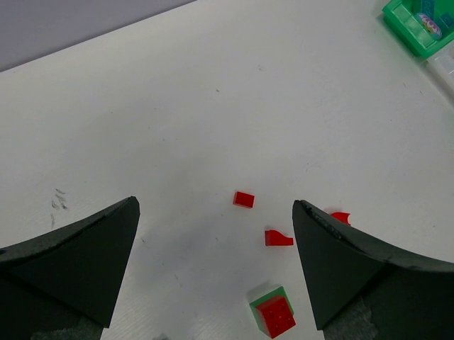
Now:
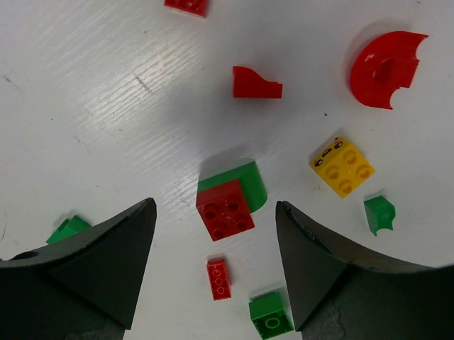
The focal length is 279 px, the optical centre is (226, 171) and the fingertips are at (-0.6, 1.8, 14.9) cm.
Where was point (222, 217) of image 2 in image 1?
[277, 317]
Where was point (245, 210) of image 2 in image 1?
[289, 312]
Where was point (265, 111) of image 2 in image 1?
[284, 254]
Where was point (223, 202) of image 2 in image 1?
[276, 307]
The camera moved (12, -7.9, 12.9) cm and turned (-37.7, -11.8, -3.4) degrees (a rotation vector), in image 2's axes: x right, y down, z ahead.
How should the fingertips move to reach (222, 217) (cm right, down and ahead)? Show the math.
Match in image 1: (277, 317)
Lens distortion: small
Corrected for the turn = (277, 317) rotated by (37.7, 11.8, 3.4) degrees = (329, 128)
Parallax in x = 329 - 222 = 107 px
Pixels from centre = 329 - 226 = 103 px
Depth = (focal length · move right - pixels from centre · move ahead) / parallax = (279 · 12 - 103 · 12.9) / 107 = (3348 - 1328.7) / 107 = 2019.3 / 107 = 18.9 cm
Right of the camera = (x - centre x) · depth / focal length = (222 - 226) · 18.9 / 279 = -0.3 cm
Down from the camera = (y - centre y) · depth / focal length = (217 - 171) · 18.9 / 279 = 3.1 cm
Offset = (right, down, depth) - fingertips = (-0.3, 3.1, 18.9) - (-0.6, 1.8, 14.9) = (0.3, 1.3, 4.0) cm
Between the fingers? no
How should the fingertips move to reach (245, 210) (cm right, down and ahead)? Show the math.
Match in image 1: (289, 312)
Lens distortion: small
Corrected for the turn = (289, 312) rotated by (37.7, 11.8, 3.4) degrees = (342, 124)
Parallax in x = 342 - 245 = 97 px
Pixels from centre = 342 - 226 = 116 px
Depth = (focal length · move right - pixels from centre · move ahead) / parallax = (279 · 12 - 116 · 12.9) / 97 = (3348 - 1496.4) / 97 = 1851.6 / 97 = 19.1 cm
Right of the camera = (x - centre x) · depth / focal length = (245 - 226) · 19.1 / 279 = 1.3 cm
Down from the camera = (y - centre y) · depth / focal length = (210 - 171) · 19.1 / 279 = 2.7 cm
Offset = (right, down, depth) - fingertips = (1.3, 2.7, 19.1) - (-0.6, 1.8, 14.9) = (1.9, 0.9, 4.2) cm
Between the fingers? no
